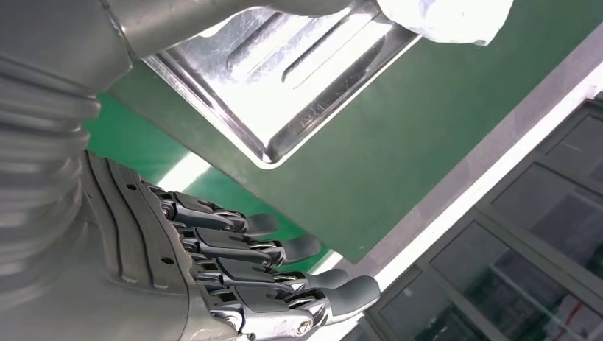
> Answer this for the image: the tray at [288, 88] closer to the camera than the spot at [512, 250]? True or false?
True
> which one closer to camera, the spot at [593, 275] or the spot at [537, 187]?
spot at [593, 275]
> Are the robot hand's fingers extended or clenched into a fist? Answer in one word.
Extended
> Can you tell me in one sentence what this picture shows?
A grey robotic hand hangs beside a green surface holding a shiny metal tray, with a white object at the top edge and dark-framed glass panels in the background.
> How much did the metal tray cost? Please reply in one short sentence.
I can't tell its price from the photo.
